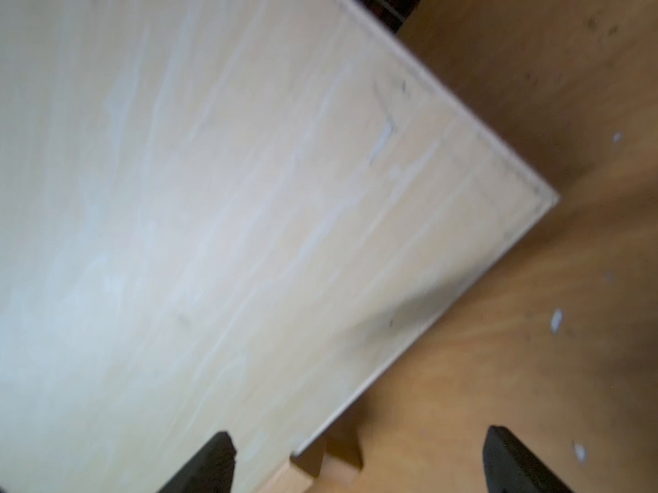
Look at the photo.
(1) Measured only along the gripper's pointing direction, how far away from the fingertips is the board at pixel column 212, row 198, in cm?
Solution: Still 6.4 centimeters.
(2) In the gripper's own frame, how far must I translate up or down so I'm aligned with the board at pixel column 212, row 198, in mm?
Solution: You'd move 56 millimeters up.
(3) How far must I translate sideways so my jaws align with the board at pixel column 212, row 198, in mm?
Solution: It's 62 millimeters to the left.
